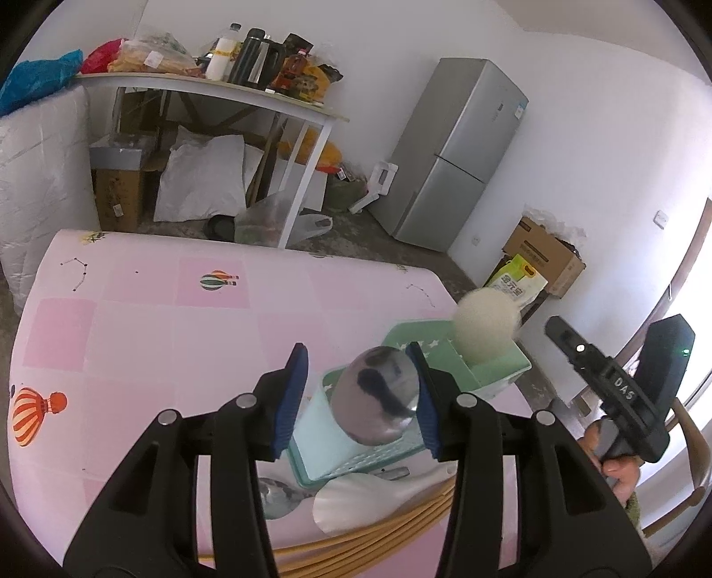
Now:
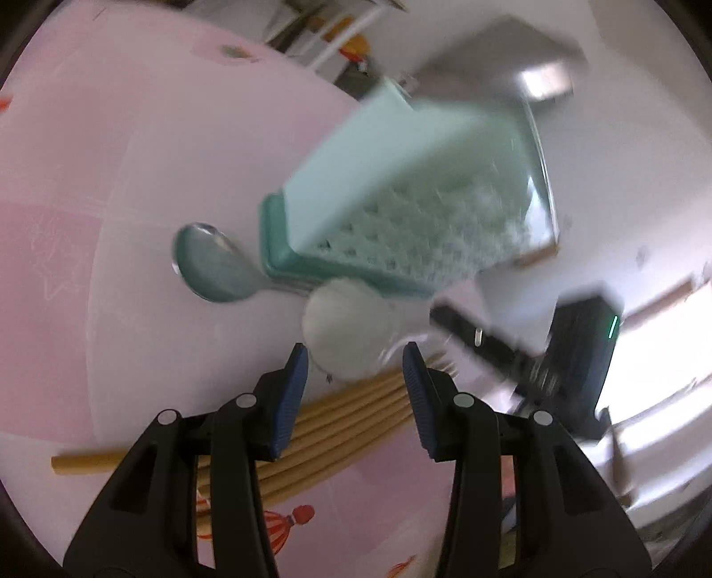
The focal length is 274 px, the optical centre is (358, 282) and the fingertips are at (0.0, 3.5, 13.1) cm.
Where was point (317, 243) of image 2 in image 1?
[328, 472]
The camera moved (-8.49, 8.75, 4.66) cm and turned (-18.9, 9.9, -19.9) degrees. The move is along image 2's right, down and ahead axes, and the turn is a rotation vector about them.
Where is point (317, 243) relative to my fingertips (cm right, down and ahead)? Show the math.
In image 1: (328, 472)
Lens distortion: too large to triangulate
Estimated depth ≈ 15.4 cm
Right of the camera = (x - centre x) * depth / focal length = (317 - 358) * 15.4 / 274 = -2.3 cm
Down from the camera = (y - centre y) * depth / focal length = (243 - 282) * 15.4 / 274 = -2.2 cm
From the fingertips = (right, down, depth) - fingertips = (-2.3, -2.2, 15.4) - (0.0, 3.5, 13.1) = (-2.3, -5.7, 2.3) cm
If I closed now, would that point be between the fingertips? no
